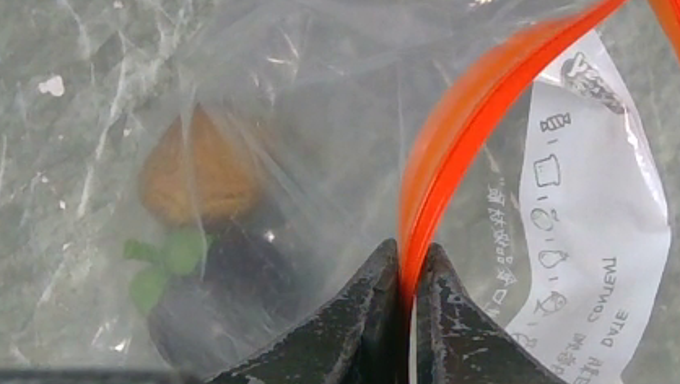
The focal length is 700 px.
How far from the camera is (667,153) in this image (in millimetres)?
338

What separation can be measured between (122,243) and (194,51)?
0.103 metres

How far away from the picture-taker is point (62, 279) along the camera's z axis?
1.178 ft

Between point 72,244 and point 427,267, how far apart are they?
278mm

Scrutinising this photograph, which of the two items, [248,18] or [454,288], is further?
[248,18]

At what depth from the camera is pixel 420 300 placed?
0.356 feet

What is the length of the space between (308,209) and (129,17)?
139mm

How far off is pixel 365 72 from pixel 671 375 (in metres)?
0.212

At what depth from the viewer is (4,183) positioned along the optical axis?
0.371m

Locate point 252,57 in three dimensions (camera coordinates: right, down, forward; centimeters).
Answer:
(-4.3, -6.9, 36.9)

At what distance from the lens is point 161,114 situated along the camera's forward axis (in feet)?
1.211

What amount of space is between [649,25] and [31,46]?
0.322 m

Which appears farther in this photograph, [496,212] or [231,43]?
[231,43]

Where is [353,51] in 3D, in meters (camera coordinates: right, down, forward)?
(0.008, -0.073, 0.365)

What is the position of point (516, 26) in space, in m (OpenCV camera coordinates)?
(0.092, -0.086, 0.356)

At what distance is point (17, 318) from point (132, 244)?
63 mm

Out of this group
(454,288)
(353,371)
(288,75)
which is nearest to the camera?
(353,371)

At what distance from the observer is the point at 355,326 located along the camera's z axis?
97 mm

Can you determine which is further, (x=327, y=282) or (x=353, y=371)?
(x=327, y=282)

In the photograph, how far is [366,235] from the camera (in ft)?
1.137

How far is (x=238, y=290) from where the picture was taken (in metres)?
0.349

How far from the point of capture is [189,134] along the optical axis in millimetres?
366

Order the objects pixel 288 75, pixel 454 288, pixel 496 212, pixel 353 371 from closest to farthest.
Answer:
pixel 353 371 → pixel 454 288 → pixel 496 212 → pixel 288 75
